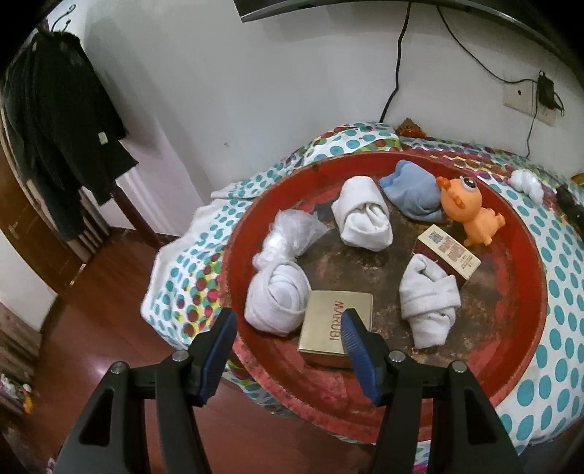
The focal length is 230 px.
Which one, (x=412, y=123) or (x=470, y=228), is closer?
(x=470, y=228)

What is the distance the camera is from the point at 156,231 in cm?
134.9

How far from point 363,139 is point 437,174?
6.33 inches

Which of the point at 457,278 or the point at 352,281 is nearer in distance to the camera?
the point at 457,278

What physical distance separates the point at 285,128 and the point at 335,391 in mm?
555

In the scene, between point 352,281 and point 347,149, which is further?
point 347,149

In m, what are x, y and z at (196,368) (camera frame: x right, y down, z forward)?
(-0.033, 0.042, 0.069)

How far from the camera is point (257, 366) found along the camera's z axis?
0.129m

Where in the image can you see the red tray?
[518, 328]

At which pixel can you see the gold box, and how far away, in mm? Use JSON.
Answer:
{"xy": [336, 325], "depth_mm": 130}

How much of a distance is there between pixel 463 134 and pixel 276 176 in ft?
1.531

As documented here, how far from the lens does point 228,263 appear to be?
0.199 metres

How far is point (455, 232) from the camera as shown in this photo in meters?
0.200

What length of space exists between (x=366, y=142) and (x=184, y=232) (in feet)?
3.660

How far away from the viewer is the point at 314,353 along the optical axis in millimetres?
124

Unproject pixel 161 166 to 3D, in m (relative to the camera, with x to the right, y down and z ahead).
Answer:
(-0.542, -0.364, 0.800)

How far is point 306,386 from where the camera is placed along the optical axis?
144 mm

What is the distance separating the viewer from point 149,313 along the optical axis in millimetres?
413

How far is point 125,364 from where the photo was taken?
0.061 metres
